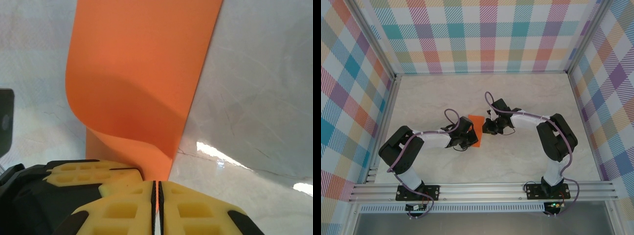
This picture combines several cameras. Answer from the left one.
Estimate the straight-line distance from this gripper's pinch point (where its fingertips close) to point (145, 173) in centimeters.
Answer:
5.4

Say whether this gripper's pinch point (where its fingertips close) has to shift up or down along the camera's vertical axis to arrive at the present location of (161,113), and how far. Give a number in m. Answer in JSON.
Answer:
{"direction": "up", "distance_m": 0.038}

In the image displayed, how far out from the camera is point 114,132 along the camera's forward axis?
5.90 inches

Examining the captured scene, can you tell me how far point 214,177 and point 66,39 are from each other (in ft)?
0.522

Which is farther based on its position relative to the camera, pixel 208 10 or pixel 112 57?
pixel 112 57

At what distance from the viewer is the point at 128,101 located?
132mm

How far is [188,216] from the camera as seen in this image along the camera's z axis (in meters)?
0.071

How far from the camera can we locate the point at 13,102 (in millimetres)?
134

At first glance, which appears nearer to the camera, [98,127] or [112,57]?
[112,57]

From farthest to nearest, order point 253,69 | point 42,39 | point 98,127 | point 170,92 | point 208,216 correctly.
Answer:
point 42,39
point 98,127
point 170,92
point 253,69
point 208,216

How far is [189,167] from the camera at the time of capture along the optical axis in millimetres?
121

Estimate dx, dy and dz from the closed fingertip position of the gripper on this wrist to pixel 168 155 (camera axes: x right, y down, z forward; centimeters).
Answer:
(0.8, -1.0, 3.5)

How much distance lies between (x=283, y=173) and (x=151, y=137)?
7.5cm

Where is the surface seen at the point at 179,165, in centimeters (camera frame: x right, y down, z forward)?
(1.7, 3.1, 12.6)

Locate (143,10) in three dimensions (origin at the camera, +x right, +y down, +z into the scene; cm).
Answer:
(-0.6, -6.0, 10.7)

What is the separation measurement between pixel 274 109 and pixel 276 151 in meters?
0.020

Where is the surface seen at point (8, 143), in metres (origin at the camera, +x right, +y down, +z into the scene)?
(-0.102, 0.018, 0.133)

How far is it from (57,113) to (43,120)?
45mm

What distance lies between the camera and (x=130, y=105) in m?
0.132

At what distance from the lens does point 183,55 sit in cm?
10.2

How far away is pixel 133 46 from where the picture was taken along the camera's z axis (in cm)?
11.7

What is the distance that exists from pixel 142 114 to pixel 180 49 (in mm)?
48

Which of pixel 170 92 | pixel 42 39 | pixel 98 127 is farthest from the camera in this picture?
pixel 42 39

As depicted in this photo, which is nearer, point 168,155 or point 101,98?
point 168,155

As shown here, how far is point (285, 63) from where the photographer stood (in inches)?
3.02

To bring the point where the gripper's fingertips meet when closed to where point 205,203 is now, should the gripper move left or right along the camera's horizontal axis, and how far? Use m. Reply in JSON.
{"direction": "right", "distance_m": 0.017}

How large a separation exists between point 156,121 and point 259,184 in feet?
0.218
